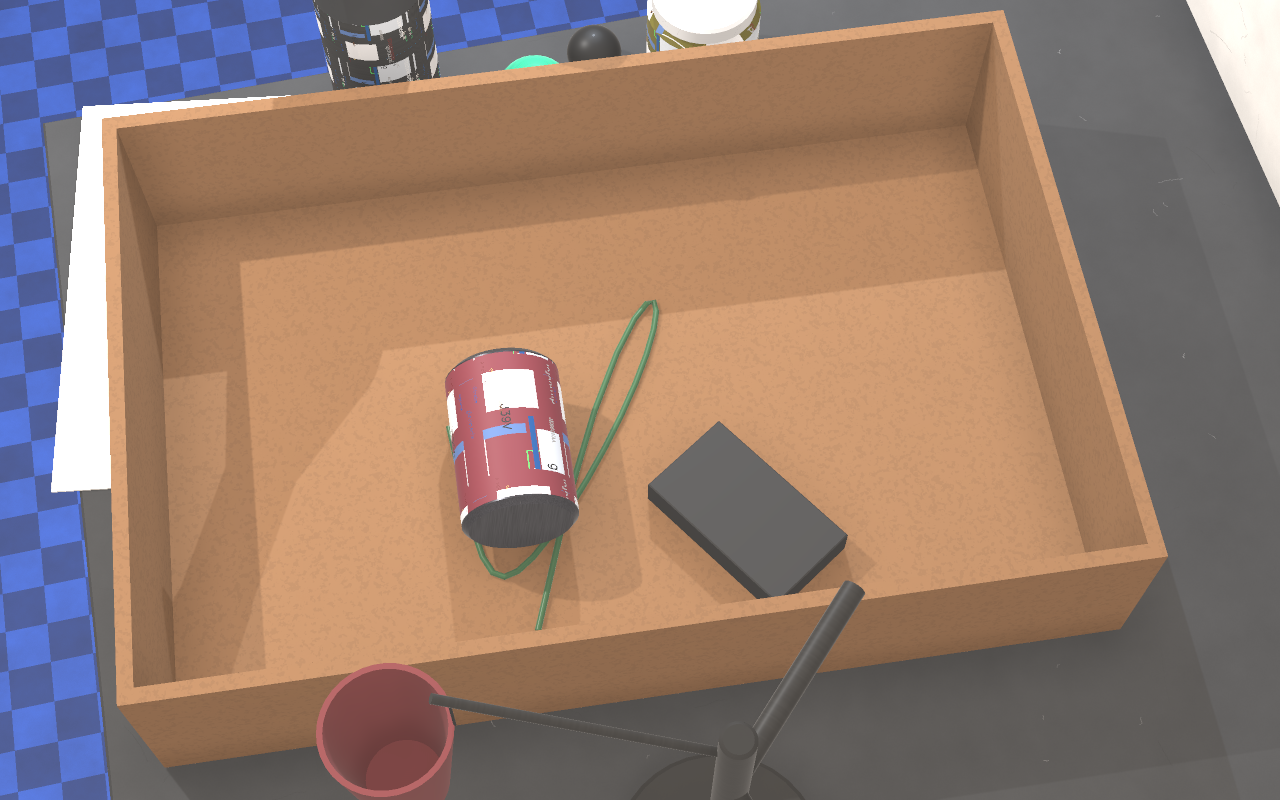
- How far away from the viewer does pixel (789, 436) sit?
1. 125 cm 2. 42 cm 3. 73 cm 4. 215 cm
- 1
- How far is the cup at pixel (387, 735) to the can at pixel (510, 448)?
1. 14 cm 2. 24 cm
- 2
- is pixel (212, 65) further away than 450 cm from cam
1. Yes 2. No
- 2
